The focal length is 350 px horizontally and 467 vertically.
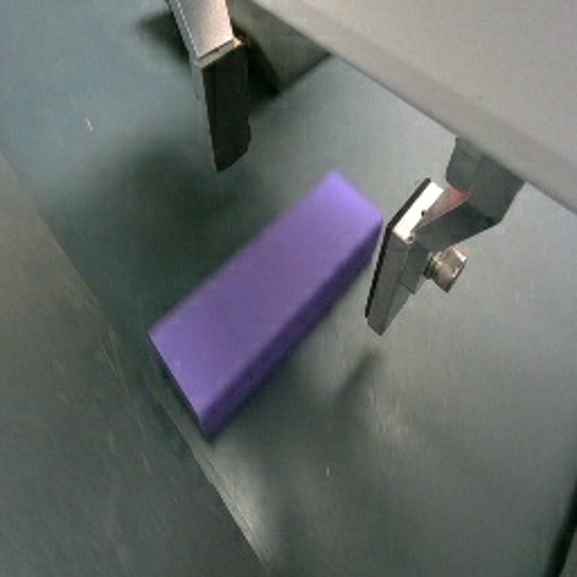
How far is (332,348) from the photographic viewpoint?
150 mm

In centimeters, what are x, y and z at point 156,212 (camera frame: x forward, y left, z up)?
(17.9, 6.4, 2.9)

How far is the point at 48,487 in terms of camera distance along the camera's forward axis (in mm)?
86

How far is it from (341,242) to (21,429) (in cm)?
11.7

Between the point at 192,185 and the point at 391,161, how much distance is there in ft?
0.37

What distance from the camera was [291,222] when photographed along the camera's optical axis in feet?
0.50

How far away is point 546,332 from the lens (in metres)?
0.16

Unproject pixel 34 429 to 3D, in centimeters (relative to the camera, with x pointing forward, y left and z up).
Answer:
(9.4, 6.7, -2.9)

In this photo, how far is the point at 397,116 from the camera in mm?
223

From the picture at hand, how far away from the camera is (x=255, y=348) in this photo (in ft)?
0.41

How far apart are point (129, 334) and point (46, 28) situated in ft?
0.71

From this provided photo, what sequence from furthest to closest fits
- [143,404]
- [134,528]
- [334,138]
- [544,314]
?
[334,138], [544,314], [143,404], [134,528]

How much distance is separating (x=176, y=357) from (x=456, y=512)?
0.11 meters

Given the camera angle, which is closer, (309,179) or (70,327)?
(70,327)

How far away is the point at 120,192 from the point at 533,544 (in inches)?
8.30

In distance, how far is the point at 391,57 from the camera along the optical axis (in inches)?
2.73

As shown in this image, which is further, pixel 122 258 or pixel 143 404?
pixel 122 258

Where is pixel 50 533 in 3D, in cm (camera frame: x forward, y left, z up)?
(8.0, 5.3, -4.2)

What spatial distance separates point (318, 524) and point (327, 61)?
22.2 cm

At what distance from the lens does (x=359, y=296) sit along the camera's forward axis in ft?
0.53

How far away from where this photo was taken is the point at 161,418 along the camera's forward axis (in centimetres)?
12.0

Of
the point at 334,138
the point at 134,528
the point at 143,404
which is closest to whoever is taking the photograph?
the point at 134,528
